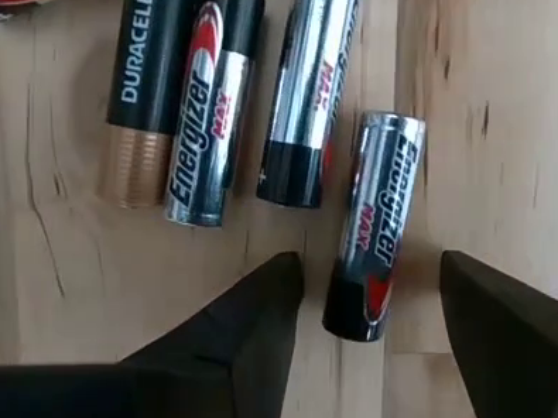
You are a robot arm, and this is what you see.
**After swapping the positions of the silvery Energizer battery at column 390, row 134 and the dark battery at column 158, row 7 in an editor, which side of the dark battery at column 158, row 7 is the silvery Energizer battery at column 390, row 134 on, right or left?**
Left.

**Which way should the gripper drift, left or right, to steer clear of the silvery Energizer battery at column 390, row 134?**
Left.

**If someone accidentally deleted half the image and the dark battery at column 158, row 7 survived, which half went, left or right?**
Right.

